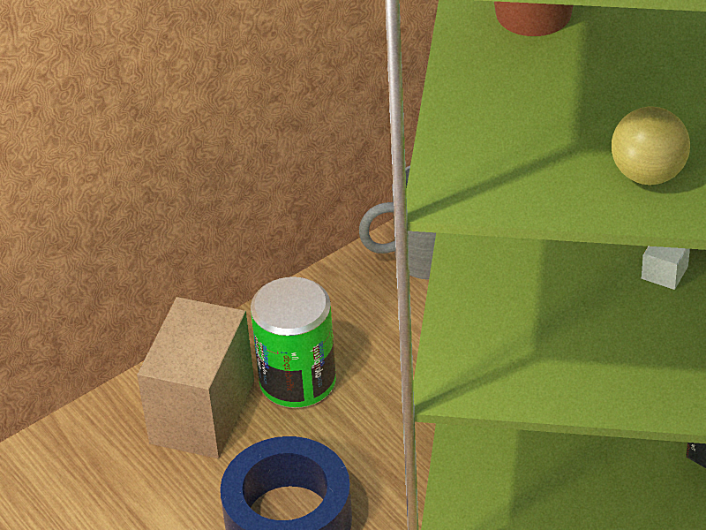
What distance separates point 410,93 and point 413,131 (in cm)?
5.8

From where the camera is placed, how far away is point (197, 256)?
2.228m

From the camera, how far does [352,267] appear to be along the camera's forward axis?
207.6 centimetres

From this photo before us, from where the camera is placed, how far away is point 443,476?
73.58 inches

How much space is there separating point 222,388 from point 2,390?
14.61 inches

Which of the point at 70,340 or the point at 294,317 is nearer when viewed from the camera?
the point at 294,317

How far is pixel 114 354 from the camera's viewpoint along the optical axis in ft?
7.327

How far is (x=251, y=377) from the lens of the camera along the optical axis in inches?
77.19

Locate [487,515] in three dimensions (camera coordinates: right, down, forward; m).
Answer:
(0.121, 0.224, 1.835)

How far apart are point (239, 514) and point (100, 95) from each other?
1.499 ft

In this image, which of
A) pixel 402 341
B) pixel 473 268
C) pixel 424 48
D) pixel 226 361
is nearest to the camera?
pixel 402 341

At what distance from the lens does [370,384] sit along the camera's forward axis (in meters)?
1.964

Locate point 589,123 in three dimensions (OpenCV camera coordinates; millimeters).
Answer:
(179, -107, 1555)

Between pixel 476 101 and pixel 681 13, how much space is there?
0.195m

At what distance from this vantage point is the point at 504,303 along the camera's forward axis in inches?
67.80

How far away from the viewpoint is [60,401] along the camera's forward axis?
2221 millimetres

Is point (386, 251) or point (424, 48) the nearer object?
point (386, 251)
